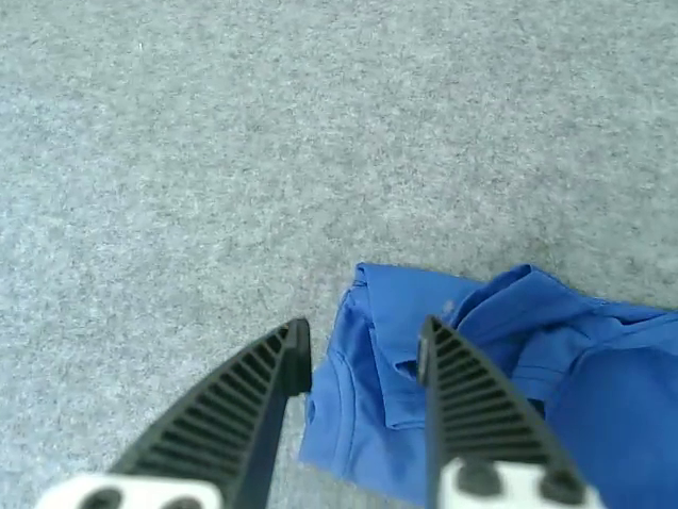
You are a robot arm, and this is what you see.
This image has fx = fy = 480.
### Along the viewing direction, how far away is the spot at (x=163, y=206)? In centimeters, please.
Close to 34.7 centimeters.

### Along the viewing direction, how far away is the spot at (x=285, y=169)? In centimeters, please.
Close to 34.7 centimeters.

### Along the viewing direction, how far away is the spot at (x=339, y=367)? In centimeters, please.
Close to 26.0 centimeters.

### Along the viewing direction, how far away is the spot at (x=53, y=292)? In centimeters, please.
Close to 33.1 centimeters.

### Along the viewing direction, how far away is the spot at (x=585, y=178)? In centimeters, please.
Close to 32.0 centimeters.

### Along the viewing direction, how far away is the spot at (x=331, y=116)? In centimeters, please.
Close to 35.9 centimeters.

